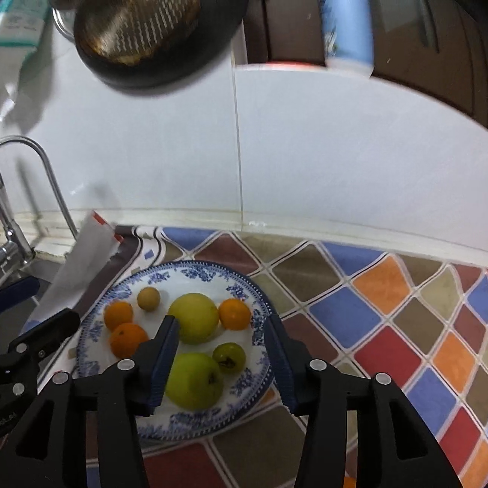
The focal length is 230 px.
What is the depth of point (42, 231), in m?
0.453
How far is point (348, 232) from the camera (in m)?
0.269
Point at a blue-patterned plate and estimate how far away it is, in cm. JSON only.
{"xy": [180, 426], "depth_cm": 15.0}
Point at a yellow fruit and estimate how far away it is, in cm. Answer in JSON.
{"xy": [193, 317], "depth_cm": 20.3}
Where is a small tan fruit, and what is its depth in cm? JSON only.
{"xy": [148, 298], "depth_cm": 24.7}
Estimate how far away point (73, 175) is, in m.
0.337
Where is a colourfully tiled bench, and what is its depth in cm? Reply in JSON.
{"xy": [387, 323], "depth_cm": 21.2}
